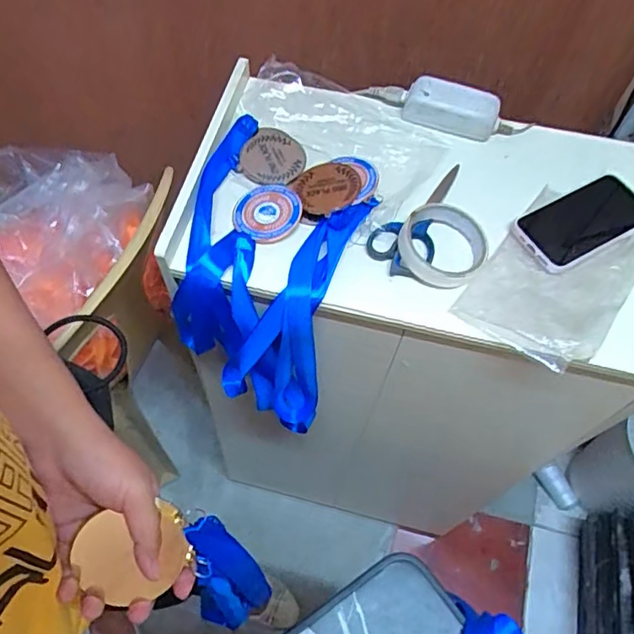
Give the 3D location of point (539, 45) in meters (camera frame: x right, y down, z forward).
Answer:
(0.311, -0.380, 0.823)

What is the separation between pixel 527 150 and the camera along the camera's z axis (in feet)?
2.263

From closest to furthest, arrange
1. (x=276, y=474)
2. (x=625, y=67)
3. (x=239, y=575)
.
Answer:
(x=239, y=575)
(x=625, y=67)
(x=276, y=474)

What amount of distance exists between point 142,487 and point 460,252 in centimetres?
40.4

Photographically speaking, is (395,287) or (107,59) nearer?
(395,287)

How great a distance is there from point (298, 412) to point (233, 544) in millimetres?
306

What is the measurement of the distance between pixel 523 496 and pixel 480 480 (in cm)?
46.5

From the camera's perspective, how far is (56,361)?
1.229 ft

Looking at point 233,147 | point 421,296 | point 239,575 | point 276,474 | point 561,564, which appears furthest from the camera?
point 561,564

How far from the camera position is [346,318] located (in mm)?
576

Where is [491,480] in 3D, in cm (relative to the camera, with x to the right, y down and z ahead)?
(27.4, 25.9, 88.7)

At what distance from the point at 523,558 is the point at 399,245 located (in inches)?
37.03

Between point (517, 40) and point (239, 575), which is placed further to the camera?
point (517, 40)

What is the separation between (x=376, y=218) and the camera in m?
0.606

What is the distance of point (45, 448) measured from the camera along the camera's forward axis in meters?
0.345

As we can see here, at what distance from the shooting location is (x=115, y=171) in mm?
844

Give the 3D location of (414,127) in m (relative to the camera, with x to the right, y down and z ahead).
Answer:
(0.113, -0.223, 0.675)

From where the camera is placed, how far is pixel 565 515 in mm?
1273

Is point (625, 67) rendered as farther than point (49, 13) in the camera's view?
No

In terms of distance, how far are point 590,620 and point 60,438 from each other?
3.715ft

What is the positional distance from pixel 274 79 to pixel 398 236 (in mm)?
284

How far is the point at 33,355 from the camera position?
1.191 ft

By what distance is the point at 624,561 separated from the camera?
1.047 m
